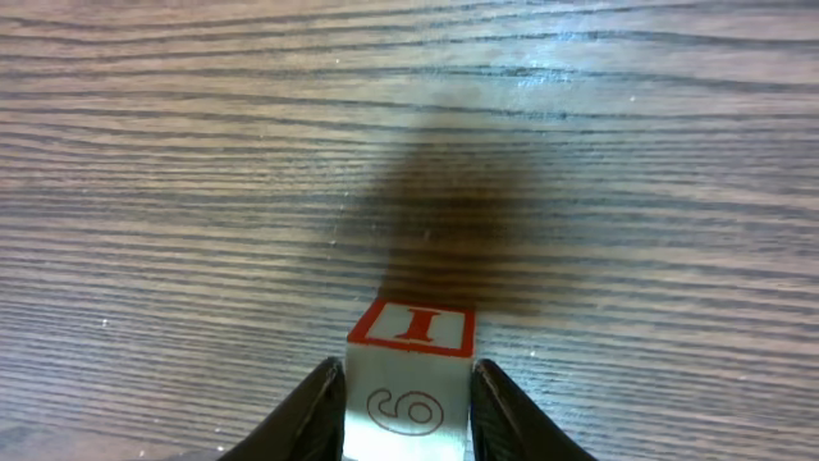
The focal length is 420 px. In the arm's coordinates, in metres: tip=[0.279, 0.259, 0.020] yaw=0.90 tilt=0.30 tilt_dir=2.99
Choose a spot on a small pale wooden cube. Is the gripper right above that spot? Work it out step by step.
Small pale wooden cube: pixel (412, 324)
Going straight down, the gripper lands at: (404, 381)
Offset right in the picture ≈ 0.000 m
Offset up in the picture ≈ 0.009 m
Picture right, in the arm's axes = (cos(yaw), sin(yaw)) = (cos(0.90), sin(0.90)) = (0.622, 0.783)
Picture up, in the arm's axes = (-sin(yaw), cos(yaw)) = (-0.783, 0.622)
Move = offset right × picture right + offset up × picture up = 0.000 × (0.622, 0.783) + 0.009 × (-0.783, 0.622) = (-0.007, 0.006) m
Target = tip + move = (0.279, 0.259) + (-0.007, 0.006) = (0.272, 0.265) m
Length of the move = √((-0.007)² + 0.006²) = 0.009 m
Lined up (within 0.02 m)? 0.009 < 0.02, so yes
